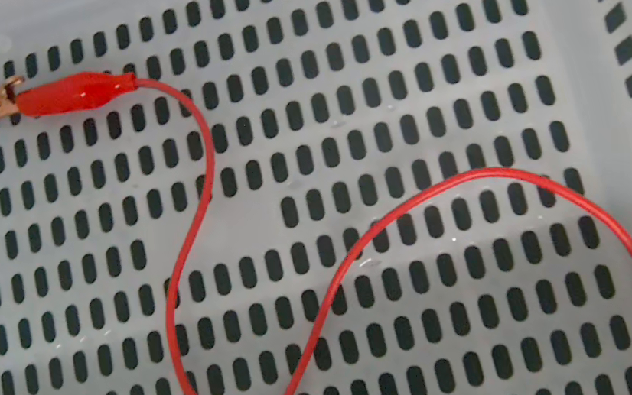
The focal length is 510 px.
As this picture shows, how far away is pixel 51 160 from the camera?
7.97 inches

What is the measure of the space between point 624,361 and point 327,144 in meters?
0.122

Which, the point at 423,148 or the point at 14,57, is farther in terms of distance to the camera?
the point at 14,57

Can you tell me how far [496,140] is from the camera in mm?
186

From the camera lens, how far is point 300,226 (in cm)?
18.6

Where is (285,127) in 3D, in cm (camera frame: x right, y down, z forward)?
(-1.1, -2.4, 19.4)

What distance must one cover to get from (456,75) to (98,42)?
5.53 inches

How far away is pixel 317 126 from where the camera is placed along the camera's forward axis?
0.193 metres

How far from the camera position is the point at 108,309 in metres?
0.189

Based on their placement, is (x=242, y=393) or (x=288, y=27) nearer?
(x=242, y=393)

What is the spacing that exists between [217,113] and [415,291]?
0.314 ft

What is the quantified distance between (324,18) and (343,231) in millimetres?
77

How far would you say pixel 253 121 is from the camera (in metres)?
0.196

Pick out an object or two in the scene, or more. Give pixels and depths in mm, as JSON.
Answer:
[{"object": "alligator clip", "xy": [75, 94], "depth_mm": 204}]

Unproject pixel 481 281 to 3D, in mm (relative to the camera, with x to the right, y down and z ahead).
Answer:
(57, 28, 176)

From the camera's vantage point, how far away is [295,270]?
185 millimetres

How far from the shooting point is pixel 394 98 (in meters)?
0.191
